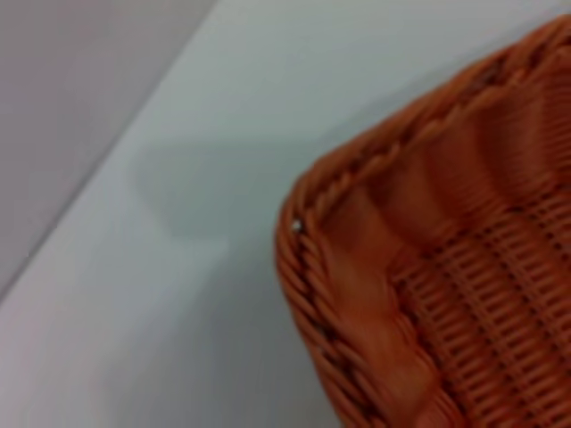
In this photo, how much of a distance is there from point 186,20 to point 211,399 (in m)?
0.183

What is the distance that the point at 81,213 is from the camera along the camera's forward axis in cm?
28.2

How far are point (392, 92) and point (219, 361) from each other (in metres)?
0.154

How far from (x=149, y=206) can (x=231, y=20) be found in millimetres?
107

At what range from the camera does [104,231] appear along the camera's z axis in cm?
27.9

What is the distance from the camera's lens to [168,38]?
26.6 cm

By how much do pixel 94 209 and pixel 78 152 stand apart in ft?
0.116

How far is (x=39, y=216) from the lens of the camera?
26.1 centimetres

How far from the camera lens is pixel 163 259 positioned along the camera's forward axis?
271mm

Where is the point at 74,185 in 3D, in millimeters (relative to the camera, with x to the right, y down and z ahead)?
(-102, -16, 272)

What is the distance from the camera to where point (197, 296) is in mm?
263

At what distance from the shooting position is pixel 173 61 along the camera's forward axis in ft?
0.917

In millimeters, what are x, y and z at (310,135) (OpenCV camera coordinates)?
(16, -40, 270)

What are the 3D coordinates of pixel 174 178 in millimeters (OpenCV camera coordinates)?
(-54, -19, 278)

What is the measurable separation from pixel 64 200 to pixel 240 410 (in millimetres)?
133

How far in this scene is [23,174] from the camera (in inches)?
9.31

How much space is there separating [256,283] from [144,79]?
11.4 cm

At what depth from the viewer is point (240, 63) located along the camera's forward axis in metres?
0.284
